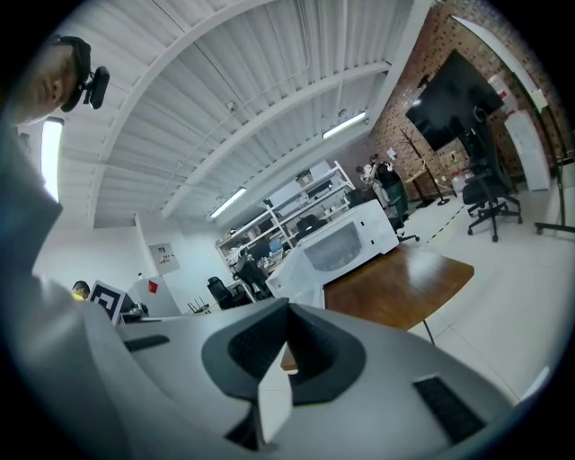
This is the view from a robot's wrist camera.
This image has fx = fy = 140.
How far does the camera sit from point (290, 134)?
2.62 meters
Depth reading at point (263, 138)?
2.37 meters
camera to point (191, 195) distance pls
2.63 meters
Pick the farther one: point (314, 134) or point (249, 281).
point (314, 134)
